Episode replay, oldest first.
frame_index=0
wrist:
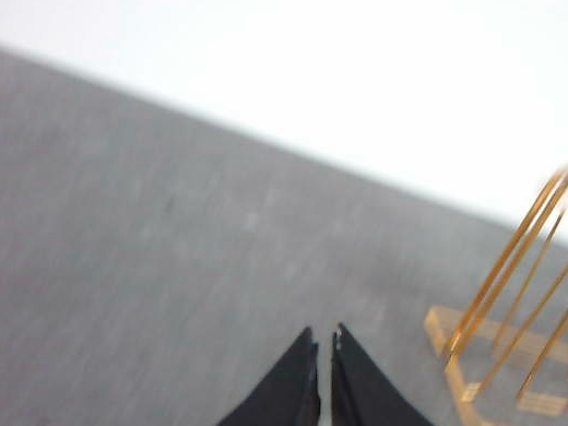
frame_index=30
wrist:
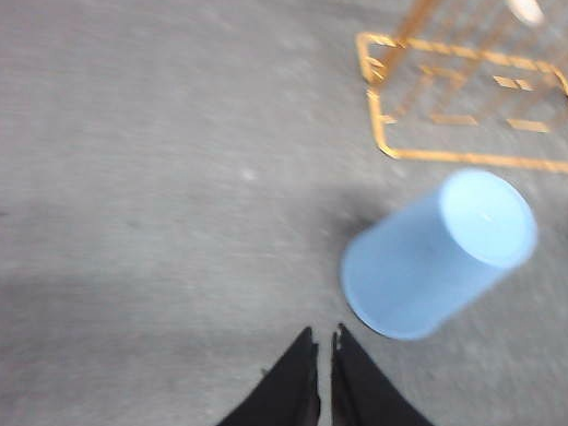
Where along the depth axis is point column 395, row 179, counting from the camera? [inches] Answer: 15.4 inches
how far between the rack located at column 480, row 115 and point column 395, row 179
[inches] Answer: 4.9 inches
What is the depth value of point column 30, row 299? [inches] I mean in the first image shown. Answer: 11.6 inches
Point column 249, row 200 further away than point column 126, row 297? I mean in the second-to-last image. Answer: yep
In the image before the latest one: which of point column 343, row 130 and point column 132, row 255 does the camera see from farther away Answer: point column 343, row 130
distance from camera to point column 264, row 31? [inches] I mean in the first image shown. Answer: 26.5 inches
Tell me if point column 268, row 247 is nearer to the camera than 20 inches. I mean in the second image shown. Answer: yep
